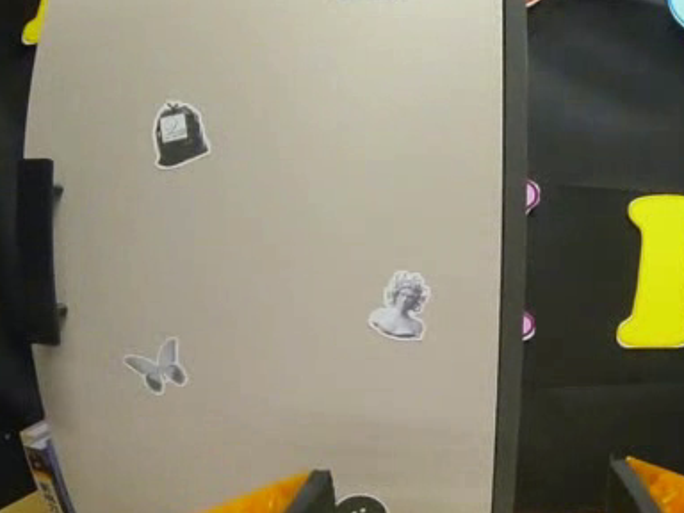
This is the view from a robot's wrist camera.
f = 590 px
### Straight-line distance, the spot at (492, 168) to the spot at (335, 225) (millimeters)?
Around 99 mm

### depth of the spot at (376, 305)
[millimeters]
Around 334 mm

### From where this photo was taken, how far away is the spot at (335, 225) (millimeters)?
Around 334 mm

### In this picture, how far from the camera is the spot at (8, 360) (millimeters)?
Around 977 mm

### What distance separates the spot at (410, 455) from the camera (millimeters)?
Around 340 mm

